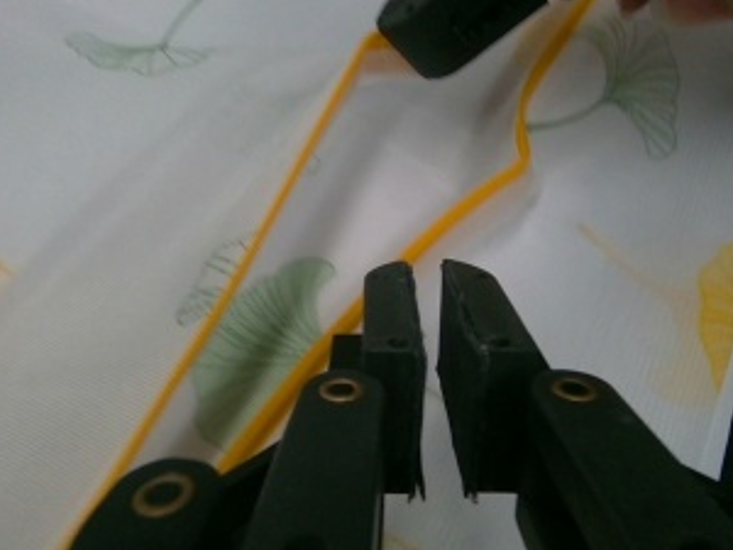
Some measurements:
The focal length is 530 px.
farther one between the spot at pixel (690, 292) and the cloth at pixel (94, 167): The cloth at pixel (94, 167)
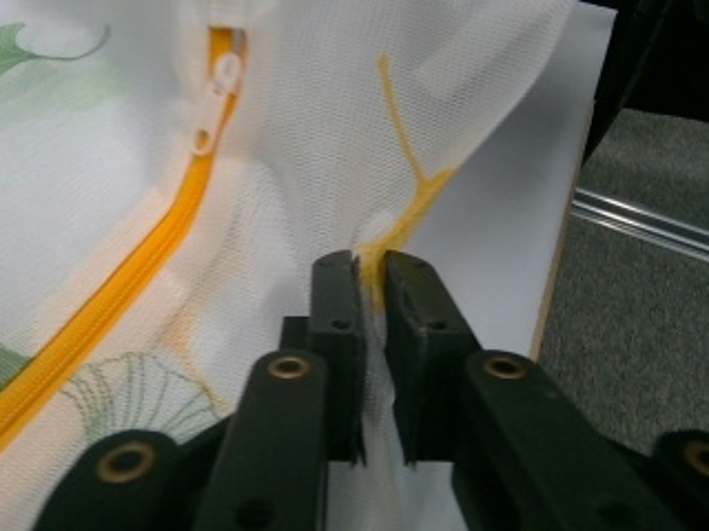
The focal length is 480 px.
farther one between the laundry bag at pixel (69, 222) and the spot at pixel (3, 423): The laundry bag at pixel (69, 222)
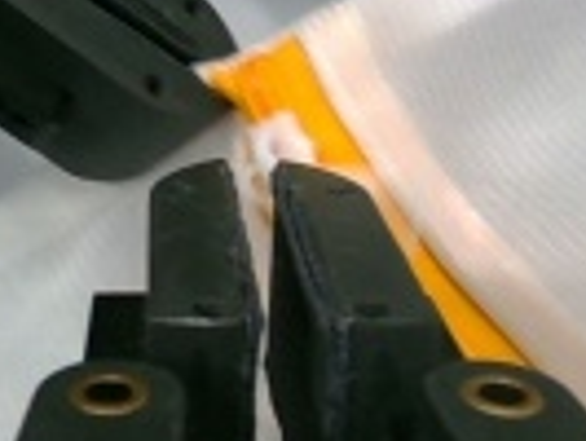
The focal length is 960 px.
farther one between the orange zipper at pixel (297, 103) and the spot at pixel (187, 266): The orange zipper at pixel (297, 103)
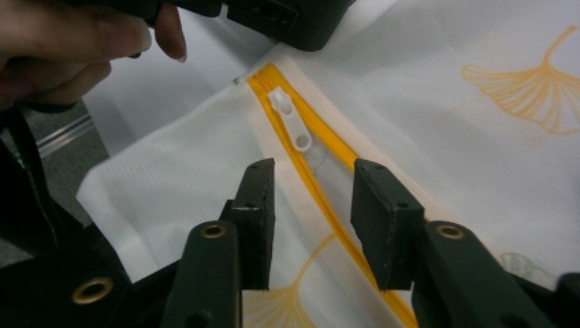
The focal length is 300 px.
farther one between the orange zipper at pixel (319, 196) and the spot at pixel (323, 111): The spot at pixel (323, 111)
